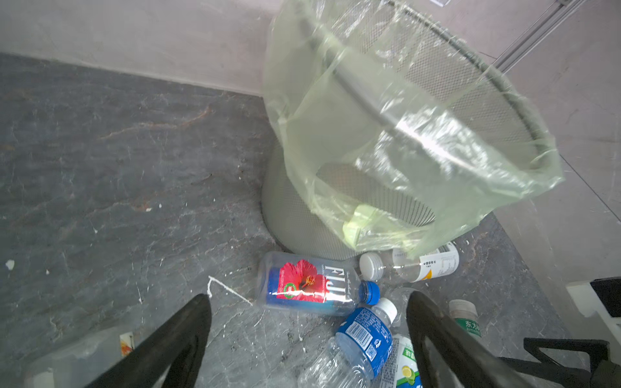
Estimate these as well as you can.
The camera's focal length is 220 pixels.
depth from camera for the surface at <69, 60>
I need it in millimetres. 380
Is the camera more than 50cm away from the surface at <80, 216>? nope
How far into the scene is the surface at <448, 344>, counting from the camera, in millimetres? 65
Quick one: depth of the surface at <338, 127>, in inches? 5.3
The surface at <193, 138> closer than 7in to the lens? nope
